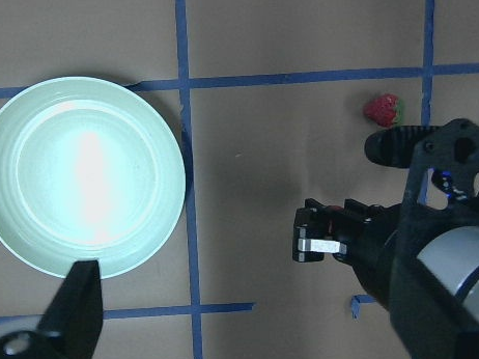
Q: Does a leftward nudge carry the strawberry located at (385, 109) toward the centre or away from the centre of the image?
A: toward the centre
Q: Which half, bottom or top, does the plate located at (81, 177) occupy after the frame is given a three-quarter turn anticlockwise?
A: top
